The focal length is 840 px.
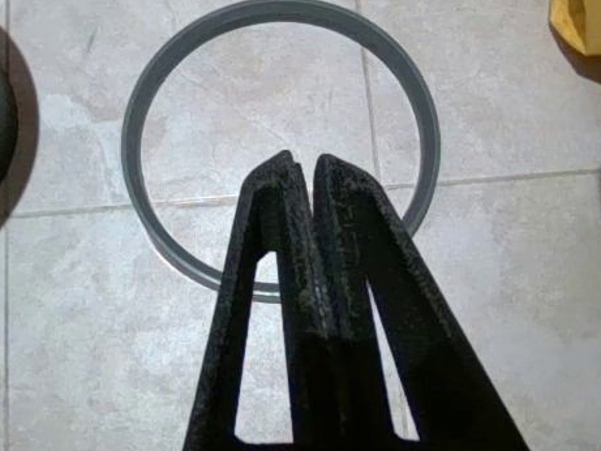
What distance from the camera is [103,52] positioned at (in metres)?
0.708

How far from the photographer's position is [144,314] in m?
0.662

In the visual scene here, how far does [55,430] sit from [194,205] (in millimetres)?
208

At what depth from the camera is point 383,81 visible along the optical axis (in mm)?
706

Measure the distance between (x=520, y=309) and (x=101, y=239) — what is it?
33.7 centimetres

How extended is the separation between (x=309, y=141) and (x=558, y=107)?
0.206 metres

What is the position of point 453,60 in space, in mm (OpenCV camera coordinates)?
(125, -138, 710)

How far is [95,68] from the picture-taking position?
2.314 ft

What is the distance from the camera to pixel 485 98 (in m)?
0.703

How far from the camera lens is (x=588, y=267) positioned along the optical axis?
2.215ft

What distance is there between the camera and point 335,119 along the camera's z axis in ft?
2.292

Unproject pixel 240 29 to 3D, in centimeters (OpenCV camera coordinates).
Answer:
(-5.3, -16.8, 71.4)

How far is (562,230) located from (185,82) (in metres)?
0.329

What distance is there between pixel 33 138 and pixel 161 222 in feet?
0.434

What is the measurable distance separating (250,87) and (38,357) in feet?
0.917

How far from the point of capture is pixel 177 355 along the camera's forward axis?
0.656 m

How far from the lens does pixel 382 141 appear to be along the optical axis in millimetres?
695

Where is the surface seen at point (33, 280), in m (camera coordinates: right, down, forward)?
(-0.217, 0.044, 0.666)
